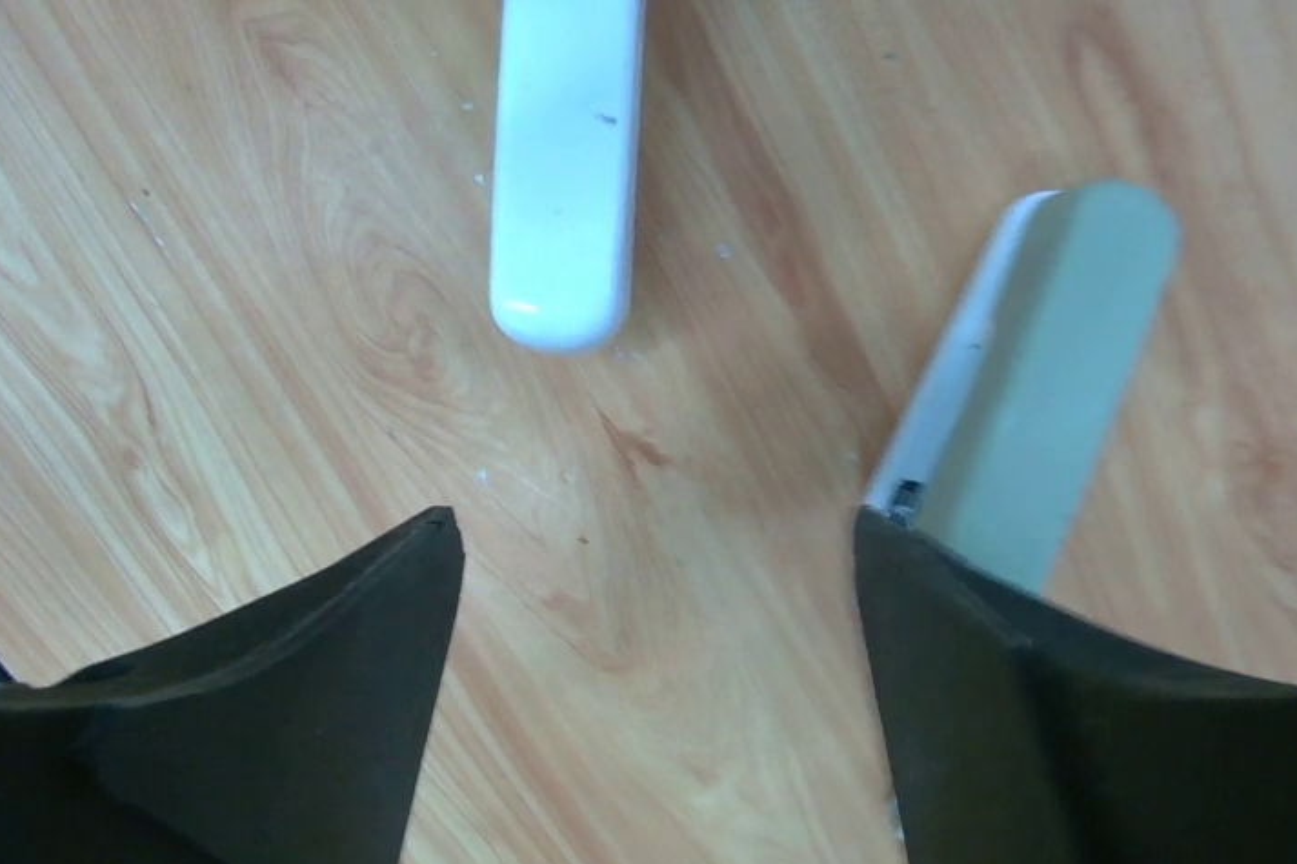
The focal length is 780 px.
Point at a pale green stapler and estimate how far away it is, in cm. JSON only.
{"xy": [1039, 382], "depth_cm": 17.3}
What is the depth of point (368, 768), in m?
0.101
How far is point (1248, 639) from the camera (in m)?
0.241
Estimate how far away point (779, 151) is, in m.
0.205
